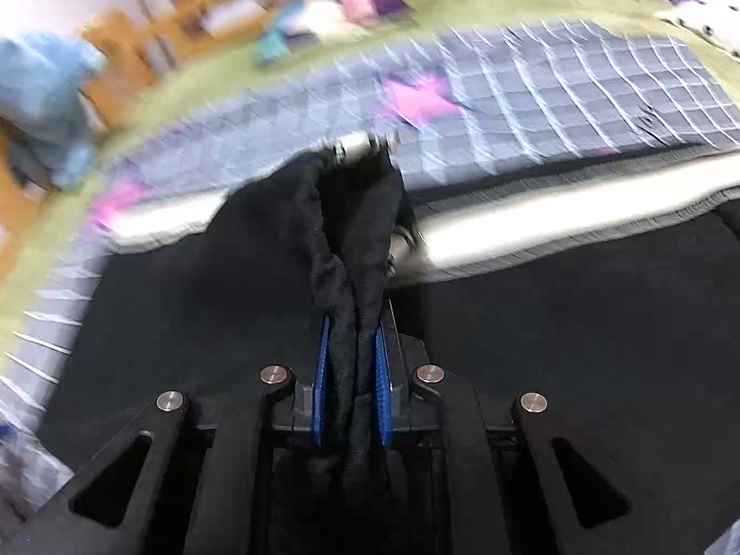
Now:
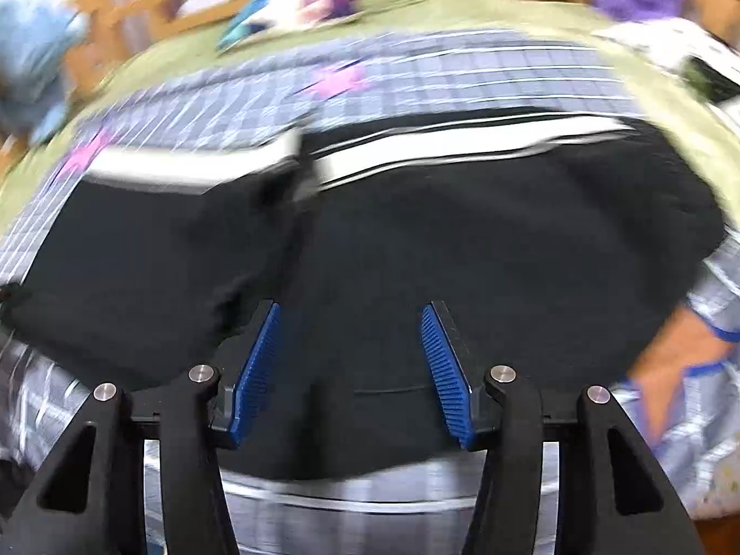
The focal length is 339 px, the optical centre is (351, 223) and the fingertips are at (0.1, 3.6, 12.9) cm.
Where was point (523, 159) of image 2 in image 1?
[688, 224]
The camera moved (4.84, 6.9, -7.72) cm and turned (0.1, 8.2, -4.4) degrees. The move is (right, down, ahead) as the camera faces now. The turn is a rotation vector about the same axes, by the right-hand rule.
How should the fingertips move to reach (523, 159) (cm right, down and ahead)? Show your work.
Match in image 1: (688, 224)
Lens distortion: too large to triangulate
Depth by eye ≈ 23.6 cm
Right of the camera ≈ 13.4 cm
Down from the camera ≈ -4.9 cm
From the fingertips = (right, down, depth) - fingertips = (13.4, -4.9, 23.6) - (0.1, 3.6, 12.9) = (13.3, -8.5, 10.7) cm
Would closing now pinch that exact spot? no
